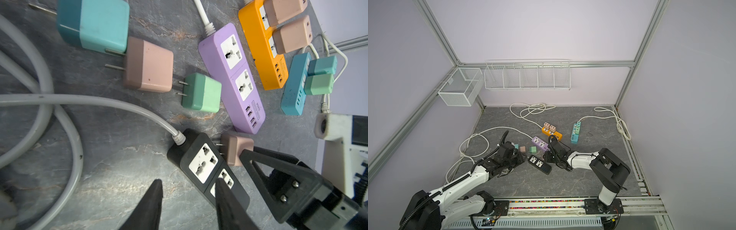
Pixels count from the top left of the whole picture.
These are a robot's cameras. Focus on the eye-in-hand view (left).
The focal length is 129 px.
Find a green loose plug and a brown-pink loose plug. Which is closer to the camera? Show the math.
Green loose plug: pixel (201, 93), depth: about 15.5 cm
Brown-pink loose plug: pixel (148, 65), depth: about 12.1 cm
Comparison: 12.1 < 15.5
Closer: brown-pink loose plug
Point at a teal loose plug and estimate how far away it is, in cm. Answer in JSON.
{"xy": [93, 22], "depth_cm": 9.7}
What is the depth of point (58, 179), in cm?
11.0
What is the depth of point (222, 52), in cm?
16.6
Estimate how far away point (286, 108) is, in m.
0.32
